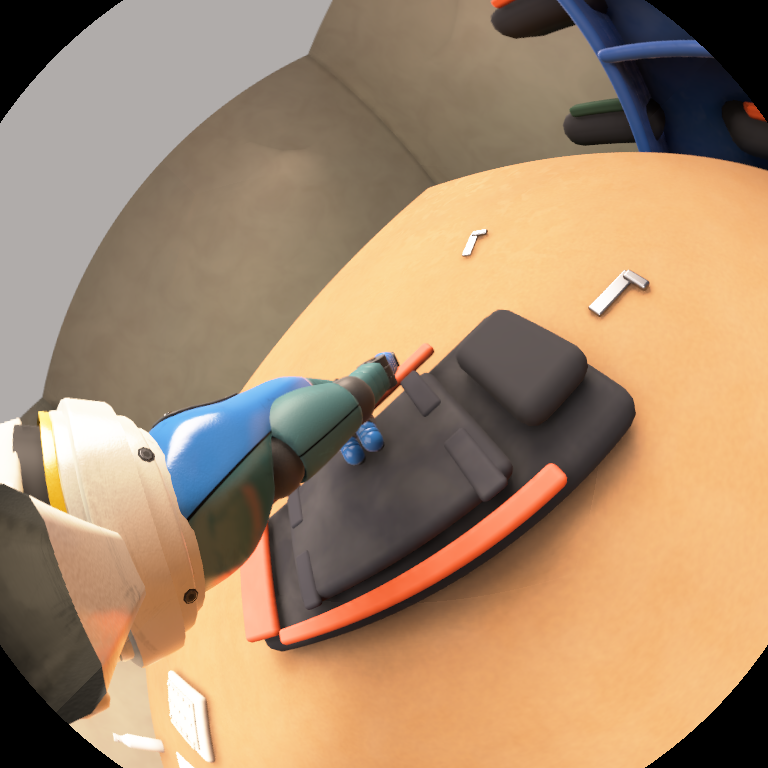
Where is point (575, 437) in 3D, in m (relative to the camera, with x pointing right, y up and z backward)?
(0.100, -0.028, -0.120)

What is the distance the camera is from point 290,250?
2287 millimetres

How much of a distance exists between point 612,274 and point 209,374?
292.6cm

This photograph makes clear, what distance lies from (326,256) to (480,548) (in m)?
2.745

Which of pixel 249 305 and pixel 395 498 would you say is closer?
pixel 395 498

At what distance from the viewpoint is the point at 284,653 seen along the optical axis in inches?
6.71

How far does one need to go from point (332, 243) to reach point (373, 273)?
7.322 feet

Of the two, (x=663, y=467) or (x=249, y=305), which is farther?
(x=249, y=305)

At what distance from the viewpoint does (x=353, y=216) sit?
238.8cm

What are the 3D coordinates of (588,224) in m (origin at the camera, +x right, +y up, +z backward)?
(0.233, 0.182, -0.222)

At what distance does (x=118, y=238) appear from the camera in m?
1.463

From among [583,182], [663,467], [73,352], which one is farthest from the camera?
[73,352]

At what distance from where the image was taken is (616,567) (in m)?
0.087

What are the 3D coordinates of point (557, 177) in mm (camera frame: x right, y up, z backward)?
(290, 345, -313)

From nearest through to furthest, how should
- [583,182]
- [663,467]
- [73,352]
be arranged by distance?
[663,467]
[583,182]
[73,352]

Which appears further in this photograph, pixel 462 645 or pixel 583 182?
pixel 583 182

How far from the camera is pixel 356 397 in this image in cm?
11.0

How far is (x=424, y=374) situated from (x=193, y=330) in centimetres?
271.4

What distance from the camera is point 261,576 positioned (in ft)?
0.631

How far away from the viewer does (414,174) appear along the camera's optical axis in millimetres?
2417

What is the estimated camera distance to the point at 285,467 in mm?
77

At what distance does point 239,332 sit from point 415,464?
2.670 meters

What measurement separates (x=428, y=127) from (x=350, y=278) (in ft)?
8.080
